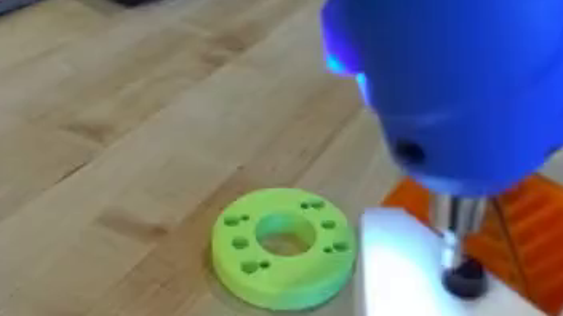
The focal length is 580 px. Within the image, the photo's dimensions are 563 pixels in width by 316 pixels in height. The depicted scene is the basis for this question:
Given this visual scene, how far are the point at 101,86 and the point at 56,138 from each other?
0.248ft

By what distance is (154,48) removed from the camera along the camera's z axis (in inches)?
22.25

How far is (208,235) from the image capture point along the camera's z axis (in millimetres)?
383

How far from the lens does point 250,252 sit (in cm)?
34.7

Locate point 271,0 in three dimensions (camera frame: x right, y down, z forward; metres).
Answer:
(-0.011, -0.185, 0.681)

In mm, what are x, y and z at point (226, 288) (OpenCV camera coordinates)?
(-32, 77, 351)

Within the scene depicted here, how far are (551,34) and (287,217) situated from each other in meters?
0.308

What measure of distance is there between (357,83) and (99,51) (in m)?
0.241

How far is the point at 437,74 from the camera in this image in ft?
0.275

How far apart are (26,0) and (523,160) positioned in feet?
2.038

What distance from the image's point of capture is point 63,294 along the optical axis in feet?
1.118

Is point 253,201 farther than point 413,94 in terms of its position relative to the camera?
Yes

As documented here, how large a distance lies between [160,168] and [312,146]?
11.9cm

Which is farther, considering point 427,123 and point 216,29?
point 216,29

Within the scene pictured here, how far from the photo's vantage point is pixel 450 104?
0.281 feet

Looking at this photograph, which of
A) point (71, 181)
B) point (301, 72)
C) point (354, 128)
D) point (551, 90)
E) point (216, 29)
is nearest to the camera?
point (551, 90)

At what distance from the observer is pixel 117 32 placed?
58.4cm

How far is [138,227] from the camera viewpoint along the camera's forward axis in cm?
38.4

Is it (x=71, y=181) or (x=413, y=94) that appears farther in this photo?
(x=71, y=181)

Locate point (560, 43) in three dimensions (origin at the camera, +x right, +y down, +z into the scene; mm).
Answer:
(40, -16, 80)

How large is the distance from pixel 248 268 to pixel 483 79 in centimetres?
27.8

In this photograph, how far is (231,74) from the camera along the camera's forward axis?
0.543m

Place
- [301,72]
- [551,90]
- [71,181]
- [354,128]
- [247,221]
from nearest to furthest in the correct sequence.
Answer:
[551,90]
[247,221]
[71,181]
[354,128]
[301,72]
